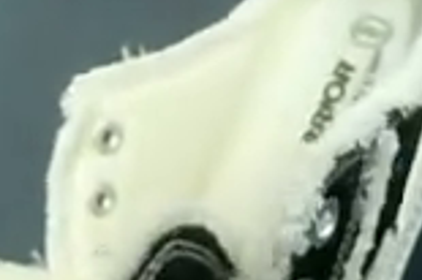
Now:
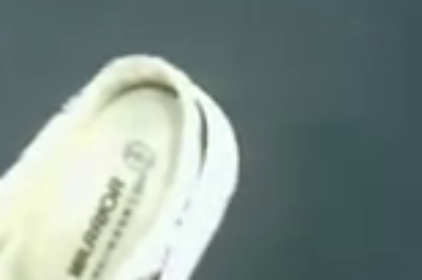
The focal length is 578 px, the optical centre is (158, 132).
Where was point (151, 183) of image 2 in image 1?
[388, 56]
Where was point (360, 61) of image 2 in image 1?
out of view
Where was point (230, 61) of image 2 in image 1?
out of view
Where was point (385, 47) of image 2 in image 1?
out of view
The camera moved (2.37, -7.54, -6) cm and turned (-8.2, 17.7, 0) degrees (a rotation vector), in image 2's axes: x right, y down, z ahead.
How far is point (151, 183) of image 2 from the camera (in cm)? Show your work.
In image 1: (388, 56)
Lens distortion: too large to triangulate
Estimated depth: about 25.5 cm
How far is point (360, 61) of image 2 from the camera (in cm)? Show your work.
In image 1: out of view, so can't triangulate
Estimated depth: about 26.2 cm
